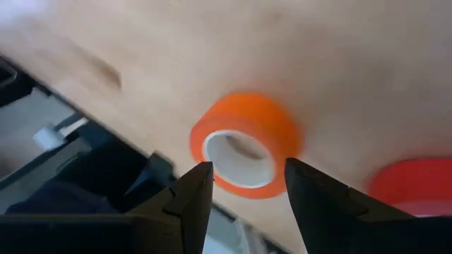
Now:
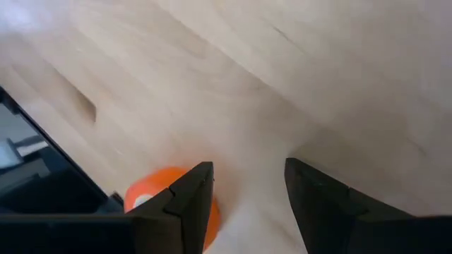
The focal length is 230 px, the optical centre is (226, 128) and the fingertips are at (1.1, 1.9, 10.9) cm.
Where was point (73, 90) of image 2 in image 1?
[94, 61]
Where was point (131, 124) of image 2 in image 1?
[156, 82]
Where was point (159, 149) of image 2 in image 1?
[188, 103]
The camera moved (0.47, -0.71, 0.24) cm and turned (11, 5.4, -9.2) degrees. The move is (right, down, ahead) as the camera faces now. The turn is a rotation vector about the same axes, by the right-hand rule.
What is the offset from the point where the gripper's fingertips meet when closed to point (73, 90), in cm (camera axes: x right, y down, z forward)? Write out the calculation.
Same point in image 1: (94, 61)
Lens distortion: small
Without the rotation = (94, 61) rotated by (-11, -5.4, 9.2) degrees = (80, 82)
Shift in y = 82 - 90 = -8 px, too small to triangulate
Estimated depth ~ 18.3 cm
Right of the camera = (x - centre x) * depth / focal length = (73 - 226) * 18.3 / 230 = -12.2 cm
Down from the camera = (y - centre y) * depth / focal length = (90 - 128) * 18.3 / 230 = -3.0 cm
Offset = (right, down, depth) - fingertips = (-12.2, -3.0, 18.3) - (1.1, 1.9, 10.9) = (-13.3, -4.9, 7.4) cm
Would closing now pinch that exact spot? no
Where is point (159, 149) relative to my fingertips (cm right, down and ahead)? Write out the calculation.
Same point in image 1: (188, 103)
Lens distortion: small
Without the rotation = (188, 103) rotated by (-11, -5.4, 9.2) degrees = (167, 139)
Shift in y = 139 - 149 = -10 px
Pixels from centre = 139 - 128 = 11 px
Depth = (focal length * move down - pixels from centre * move ahead) / shift = (230 * (-0.71) - 11 * 0.24) / (-10) = (-163.3 - 2.64) / (-10) = -165.94 / (-10) = 16.6 cm
Right of the camera = (x - centre x) * depth / focal length = (159 - 226) * 16.6 / 230 = -4.8 cm
Down from the camera = (y - centre y) * depth / focal length = (149 - 128) * 16.6 / 230 = 1.5 cm
Offset = (right, down, depth) - fingertips = (-4.8, 1.5, 16.6) - (1.1, 1.9, 10.9) = (-5.9, -0.4, 5.7) cm
Would closing now pinch that exact spot? no
